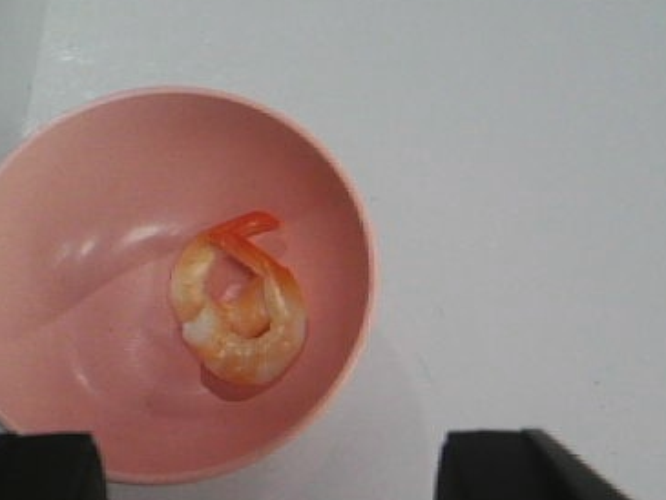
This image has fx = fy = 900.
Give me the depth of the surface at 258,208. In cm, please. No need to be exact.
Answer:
approximately 33 centimetres
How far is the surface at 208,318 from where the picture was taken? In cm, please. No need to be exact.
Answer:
approximately 32 centimetres
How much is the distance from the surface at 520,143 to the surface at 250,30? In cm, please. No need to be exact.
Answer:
approximately 13 centimetres
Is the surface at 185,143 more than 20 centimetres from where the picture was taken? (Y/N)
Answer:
Y
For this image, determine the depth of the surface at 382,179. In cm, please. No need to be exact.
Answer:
approximately 37 centimetres
